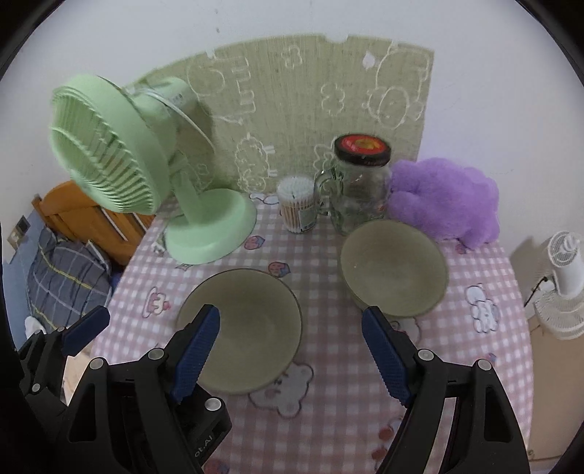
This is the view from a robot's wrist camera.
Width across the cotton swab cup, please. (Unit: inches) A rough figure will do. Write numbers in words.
Two inches

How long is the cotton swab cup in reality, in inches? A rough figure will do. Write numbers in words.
Three inches

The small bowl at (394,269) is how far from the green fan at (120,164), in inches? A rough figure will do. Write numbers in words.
Twelve inches

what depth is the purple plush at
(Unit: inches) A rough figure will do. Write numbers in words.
Eleven inches

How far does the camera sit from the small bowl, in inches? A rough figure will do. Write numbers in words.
Ten inches

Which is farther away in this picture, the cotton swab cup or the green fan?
The cotton swab cup

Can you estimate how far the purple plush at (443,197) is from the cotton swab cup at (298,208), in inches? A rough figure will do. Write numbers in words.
Nine inches

